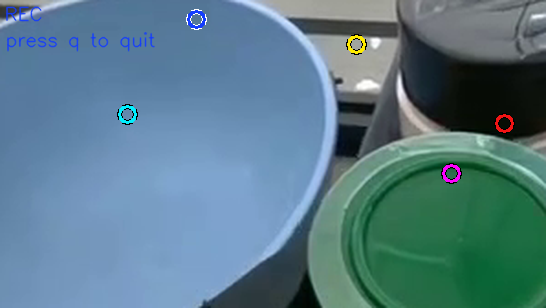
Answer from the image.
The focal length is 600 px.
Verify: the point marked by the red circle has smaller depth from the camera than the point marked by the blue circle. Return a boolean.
True

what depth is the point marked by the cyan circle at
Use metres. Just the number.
0.245

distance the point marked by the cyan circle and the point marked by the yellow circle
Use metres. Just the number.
1.424

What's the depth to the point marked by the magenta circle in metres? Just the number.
0.088

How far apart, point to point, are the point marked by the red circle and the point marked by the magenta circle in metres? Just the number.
0.035

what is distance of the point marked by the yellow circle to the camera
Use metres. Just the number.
1.610

